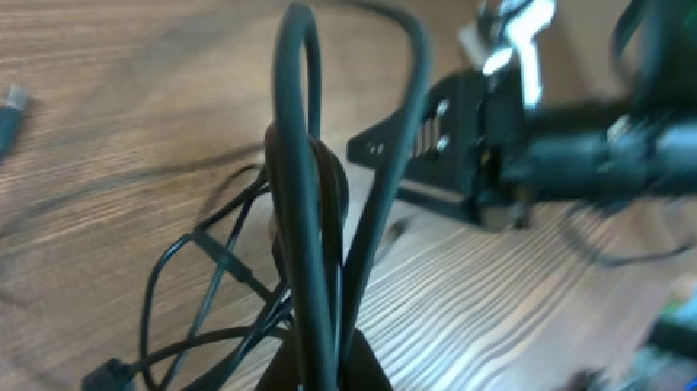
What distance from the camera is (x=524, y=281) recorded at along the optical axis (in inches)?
21.30

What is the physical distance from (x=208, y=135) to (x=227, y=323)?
0.13 metres

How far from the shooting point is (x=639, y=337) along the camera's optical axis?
2.267 ft

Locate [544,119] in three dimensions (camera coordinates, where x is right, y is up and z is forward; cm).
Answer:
(10.3, 4.0, 25.1)

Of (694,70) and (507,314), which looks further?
(507,314)

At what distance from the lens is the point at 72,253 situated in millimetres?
261

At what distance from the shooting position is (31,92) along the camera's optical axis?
267 millimetres

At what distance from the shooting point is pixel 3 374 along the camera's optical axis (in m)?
0.23

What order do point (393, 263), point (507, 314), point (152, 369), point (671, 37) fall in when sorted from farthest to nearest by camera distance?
1. point (507, 314)
2. point (393, 263)
3. point (152, 369)
4. point (671, 37)

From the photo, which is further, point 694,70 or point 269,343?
point 269,343

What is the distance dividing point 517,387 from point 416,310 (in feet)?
0.51

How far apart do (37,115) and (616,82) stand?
2.714ft

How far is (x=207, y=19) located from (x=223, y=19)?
0.57 inches

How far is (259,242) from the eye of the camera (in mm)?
340

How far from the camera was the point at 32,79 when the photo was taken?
0.885 ft

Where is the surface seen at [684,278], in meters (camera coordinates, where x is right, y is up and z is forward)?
(0.592, -0.146, 0.852)

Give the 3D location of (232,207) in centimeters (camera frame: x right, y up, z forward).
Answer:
(-8.3, -0.8, 33.2)

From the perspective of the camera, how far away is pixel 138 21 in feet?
1.06

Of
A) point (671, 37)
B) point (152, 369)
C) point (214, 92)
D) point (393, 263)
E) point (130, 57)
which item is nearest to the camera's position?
point (671, 37)

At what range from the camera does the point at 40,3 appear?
11.11 inches

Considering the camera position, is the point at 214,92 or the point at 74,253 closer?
the point at 74,253

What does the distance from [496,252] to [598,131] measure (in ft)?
0.98

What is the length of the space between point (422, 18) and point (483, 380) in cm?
39.5
